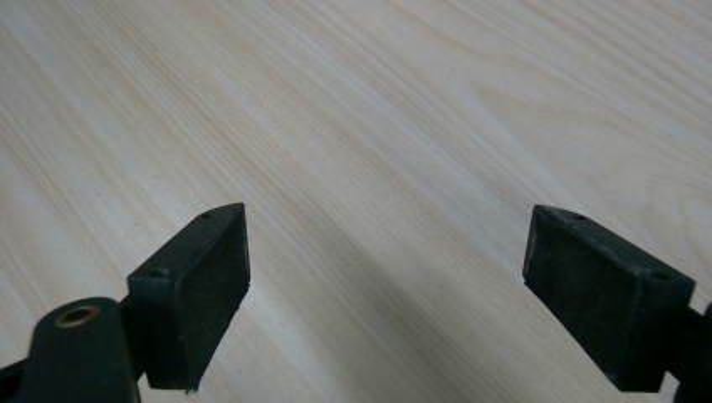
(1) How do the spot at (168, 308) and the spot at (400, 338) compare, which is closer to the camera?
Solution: the spot at (168, 308)
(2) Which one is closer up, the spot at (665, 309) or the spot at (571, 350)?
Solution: the spot at (665, 309)
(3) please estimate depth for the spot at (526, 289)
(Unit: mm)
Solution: 136 millimeters
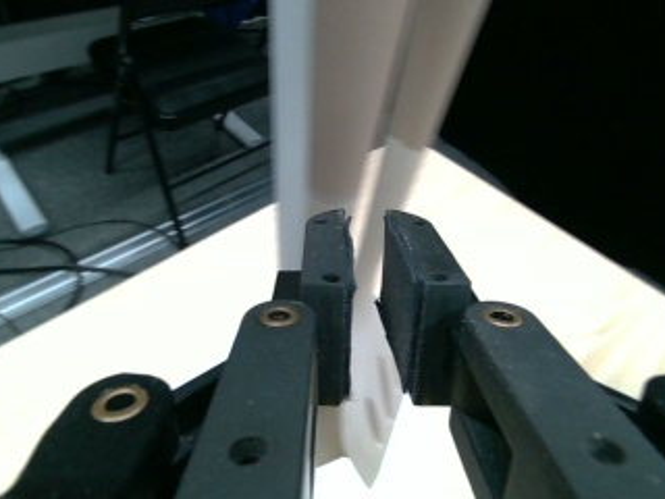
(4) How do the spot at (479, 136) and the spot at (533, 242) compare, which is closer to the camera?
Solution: the spot at (533, 242)
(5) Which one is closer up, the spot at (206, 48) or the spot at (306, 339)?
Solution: the spot at (306, 339)
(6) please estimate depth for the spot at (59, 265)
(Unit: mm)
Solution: 1207 millimeters
